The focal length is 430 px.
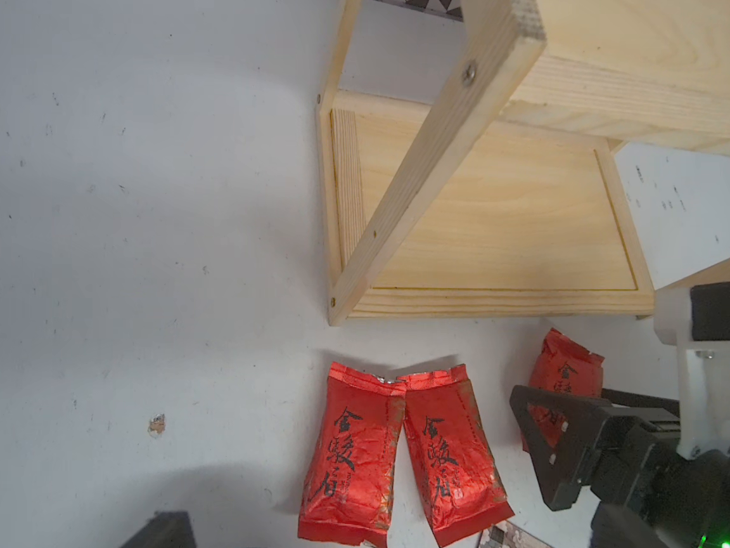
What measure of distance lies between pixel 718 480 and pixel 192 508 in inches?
11.05

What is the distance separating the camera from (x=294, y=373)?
0.956 feet

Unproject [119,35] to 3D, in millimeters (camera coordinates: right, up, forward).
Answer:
(-194, 176, 336)

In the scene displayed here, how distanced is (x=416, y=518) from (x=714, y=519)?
6.39 inches

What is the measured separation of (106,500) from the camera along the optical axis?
0.237 metres

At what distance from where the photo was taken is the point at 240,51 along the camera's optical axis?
366mm

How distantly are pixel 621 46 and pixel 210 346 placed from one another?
26.2cm

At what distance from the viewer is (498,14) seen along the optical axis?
112 millimetres

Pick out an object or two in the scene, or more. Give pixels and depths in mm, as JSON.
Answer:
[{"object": "red tea bags", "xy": [349, 465], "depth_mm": 258}, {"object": "shelf", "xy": [445, 148], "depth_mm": 140}]

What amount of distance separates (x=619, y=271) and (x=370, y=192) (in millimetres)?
239

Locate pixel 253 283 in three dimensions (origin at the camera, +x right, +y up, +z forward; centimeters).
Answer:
(-7.9, -0.7, 30.3)

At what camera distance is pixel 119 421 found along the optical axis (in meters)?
0.251

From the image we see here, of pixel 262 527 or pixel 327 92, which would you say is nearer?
pixel 262 527

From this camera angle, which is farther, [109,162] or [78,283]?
[109,162]

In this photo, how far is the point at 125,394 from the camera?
257 mm

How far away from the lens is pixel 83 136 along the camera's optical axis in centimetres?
30.0

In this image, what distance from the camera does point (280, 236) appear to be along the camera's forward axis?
0.321 meters

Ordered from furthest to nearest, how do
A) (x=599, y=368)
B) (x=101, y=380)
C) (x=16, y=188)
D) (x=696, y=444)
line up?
1. (x=599, y=368)
2. (x=16, y=188)
3. (x=101, y=380)
4. (x=696, y=444)
